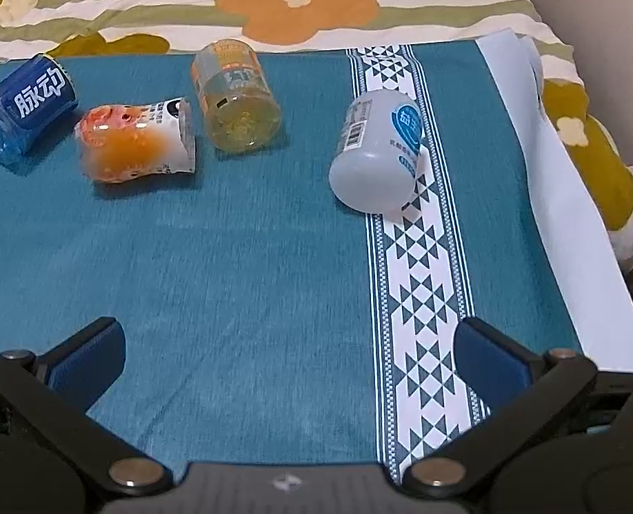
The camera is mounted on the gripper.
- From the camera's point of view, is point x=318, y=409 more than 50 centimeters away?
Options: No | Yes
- No
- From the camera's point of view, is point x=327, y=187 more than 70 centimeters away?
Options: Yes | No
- No
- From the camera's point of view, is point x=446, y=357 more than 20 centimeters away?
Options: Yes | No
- Yes
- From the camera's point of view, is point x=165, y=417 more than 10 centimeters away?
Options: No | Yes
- Yes
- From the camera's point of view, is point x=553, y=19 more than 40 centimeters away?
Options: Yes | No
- Yes
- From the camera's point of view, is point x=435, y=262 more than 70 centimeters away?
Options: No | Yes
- No
